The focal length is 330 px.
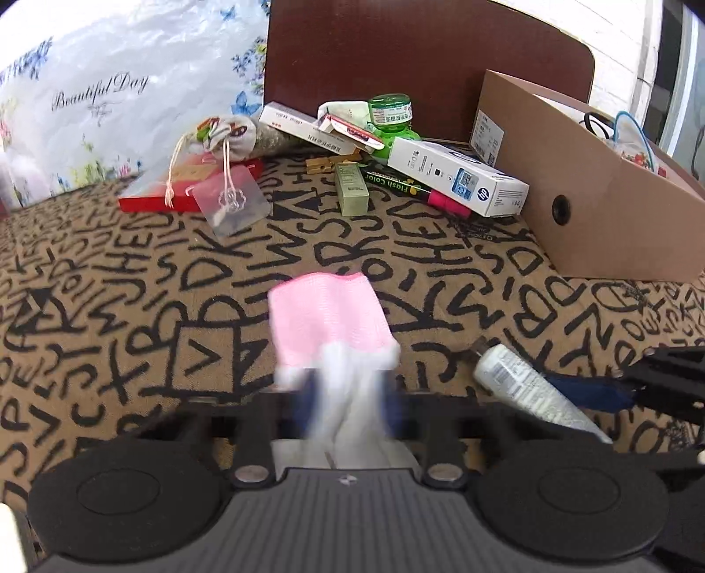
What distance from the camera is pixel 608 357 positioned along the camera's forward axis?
0.18 meters

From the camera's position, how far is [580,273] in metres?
0.23

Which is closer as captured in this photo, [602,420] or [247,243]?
[602,420]

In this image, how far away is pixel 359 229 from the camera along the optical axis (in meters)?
0.26

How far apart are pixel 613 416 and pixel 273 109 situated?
394 millimetres

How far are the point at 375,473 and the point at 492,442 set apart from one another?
29 millimetres

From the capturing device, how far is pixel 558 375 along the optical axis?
0.537 ft

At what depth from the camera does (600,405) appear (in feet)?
0.43

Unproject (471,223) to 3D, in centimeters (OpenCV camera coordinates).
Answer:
(11.1, -6.8, 27.7)

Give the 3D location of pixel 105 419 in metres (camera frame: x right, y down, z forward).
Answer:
(-0.133, 0.066, 0.134)

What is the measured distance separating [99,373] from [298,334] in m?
0.13

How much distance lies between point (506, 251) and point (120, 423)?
299mm

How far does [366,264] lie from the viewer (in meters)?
0.23

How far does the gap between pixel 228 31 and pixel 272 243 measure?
0.925 ft

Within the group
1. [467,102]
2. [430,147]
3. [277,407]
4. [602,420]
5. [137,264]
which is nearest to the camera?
[277,407]

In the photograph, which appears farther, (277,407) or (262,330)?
(262,330)

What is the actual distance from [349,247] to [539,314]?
151 mm

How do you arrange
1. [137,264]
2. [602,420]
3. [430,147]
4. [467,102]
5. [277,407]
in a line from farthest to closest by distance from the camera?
[467,102], [430,147], [137,264], [602,420], [277,407]

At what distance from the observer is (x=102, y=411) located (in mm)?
137

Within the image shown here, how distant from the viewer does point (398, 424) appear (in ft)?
0.29

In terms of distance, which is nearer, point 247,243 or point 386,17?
point 247,243

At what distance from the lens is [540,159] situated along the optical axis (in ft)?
0.81

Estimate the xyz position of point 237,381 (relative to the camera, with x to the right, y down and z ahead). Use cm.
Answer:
(-5.9, 4.4, 16.3)
